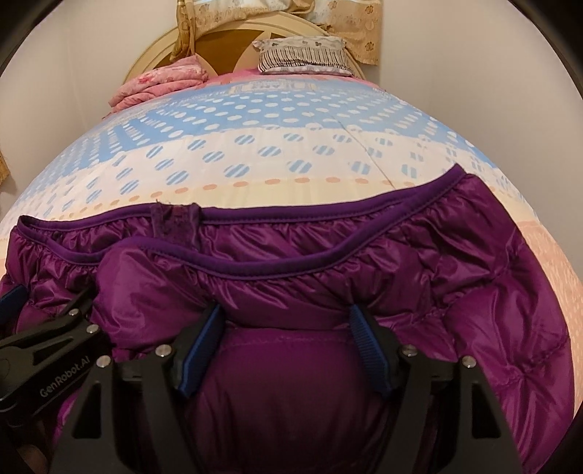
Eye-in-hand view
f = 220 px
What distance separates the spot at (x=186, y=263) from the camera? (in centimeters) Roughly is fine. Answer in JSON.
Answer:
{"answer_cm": 10}
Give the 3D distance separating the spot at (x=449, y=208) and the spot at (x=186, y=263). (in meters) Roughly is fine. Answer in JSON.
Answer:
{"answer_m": 0.15}
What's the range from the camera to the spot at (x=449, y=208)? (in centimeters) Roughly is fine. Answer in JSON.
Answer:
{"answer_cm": 10}
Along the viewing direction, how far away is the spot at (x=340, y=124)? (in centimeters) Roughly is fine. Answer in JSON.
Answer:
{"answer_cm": 34}
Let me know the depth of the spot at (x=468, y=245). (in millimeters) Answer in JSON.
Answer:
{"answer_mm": 103}
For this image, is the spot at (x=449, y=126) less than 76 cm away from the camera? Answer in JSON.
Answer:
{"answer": false}
